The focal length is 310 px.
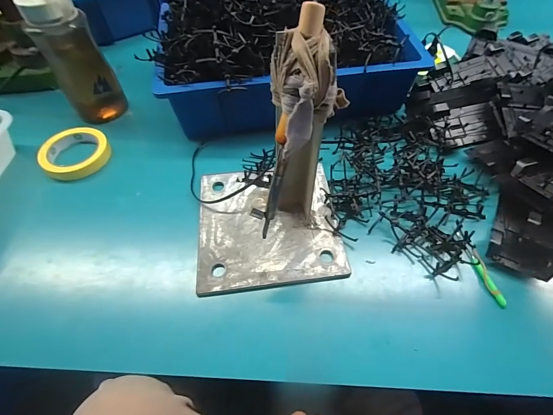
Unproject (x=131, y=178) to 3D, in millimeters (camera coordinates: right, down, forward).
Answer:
(-311, -63, 685)

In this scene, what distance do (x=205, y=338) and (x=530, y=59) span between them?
767 mm

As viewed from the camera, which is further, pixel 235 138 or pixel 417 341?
pixel 235 138

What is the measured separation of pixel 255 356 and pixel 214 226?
0.175 metres

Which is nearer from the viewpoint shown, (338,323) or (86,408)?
(86,408)

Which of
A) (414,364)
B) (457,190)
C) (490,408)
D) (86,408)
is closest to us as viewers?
(86,408)

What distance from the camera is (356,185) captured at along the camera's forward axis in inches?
18.27

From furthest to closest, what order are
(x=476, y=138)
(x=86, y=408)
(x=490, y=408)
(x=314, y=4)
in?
(x=490, y=408) > (x=476, y=138) > (x=86, y=408) > (x=314, y=4)

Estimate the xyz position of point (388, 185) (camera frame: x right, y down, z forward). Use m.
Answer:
(0.176, -0.033, 0.473)

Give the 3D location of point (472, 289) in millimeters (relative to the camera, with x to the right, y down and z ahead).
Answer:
(263, 110, 405)

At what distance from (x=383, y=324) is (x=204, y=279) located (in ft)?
0.746

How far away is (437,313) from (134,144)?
0.644m

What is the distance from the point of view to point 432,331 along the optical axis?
0.388 meters

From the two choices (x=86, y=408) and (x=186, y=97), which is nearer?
(x=86, y=408)

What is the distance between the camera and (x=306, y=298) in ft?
1.288

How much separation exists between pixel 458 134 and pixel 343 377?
1.412 feet

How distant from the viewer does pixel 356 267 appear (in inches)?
16.01

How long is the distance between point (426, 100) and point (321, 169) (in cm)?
23.0

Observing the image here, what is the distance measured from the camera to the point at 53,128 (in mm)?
829

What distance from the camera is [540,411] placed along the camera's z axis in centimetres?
69.1

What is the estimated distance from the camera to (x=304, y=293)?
0.394 metres

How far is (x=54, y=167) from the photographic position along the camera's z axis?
493 millimetres

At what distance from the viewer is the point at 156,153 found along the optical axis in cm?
73.2
